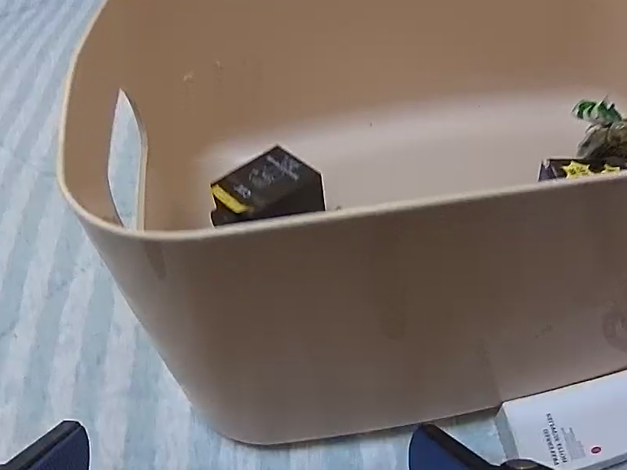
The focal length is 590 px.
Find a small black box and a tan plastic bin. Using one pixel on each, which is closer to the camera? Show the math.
Small black box: pixel (267, 185), depth ≈ 24.5 cm
Tan plastic bin: pixel (487, 320), depth ≈ 13.7 cm
Depths: 13.7 < 24.5
Closer: tan plastic bin
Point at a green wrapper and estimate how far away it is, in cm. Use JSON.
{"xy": [613, 148], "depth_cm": 22.9}
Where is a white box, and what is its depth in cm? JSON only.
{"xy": [576, 434], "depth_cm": 16.7}
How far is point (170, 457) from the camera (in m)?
0.199
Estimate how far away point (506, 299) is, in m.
0.131
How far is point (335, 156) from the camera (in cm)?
29.3
